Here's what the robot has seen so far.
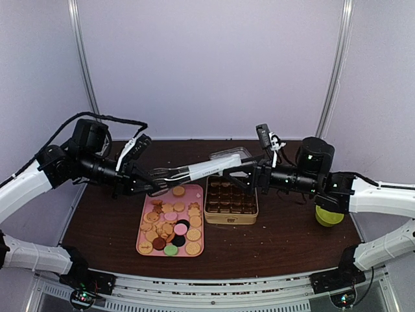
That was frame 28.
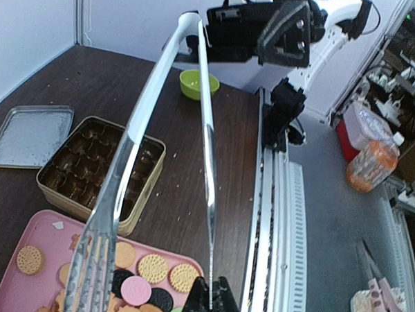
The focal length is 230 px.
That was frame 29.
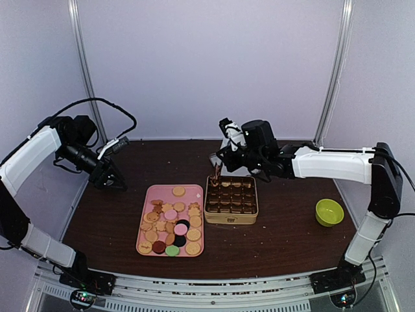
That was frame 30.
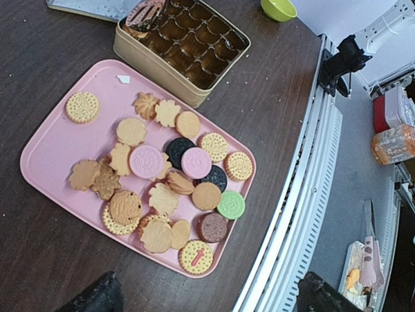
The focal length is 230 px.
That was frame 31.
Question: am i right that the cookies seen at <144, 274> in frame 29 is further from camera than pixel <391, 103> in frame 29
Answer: No.

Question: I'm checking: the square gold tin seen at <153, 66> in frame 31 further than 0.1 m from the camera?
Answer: Yes.

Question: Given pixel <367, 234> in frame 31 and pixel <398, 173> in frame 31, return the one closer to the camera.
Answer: Pixel <367, 234> in frame 31.

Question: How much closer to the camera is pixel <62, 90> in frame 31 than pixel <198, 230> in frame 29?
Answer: 0.108 m.

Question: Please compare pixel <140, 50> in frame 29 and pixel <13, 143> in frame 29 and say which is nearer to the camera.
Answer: Pixel <13, 143> in frame 29.

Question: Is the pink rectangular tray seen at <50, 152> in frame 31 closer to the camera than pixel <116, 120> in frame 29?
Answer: Yes.

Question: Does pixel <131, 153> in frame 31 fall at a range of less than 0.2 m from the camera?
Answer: No.

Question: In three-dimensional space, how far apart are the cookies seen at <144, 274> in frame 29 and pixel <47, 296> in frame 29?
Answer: Roughly 0.162 m.

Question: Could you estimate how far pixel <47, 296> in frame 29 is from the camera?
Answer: Roughly 0.246 m.

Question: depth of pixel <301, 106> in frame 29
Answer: Roughly 0.538 m.

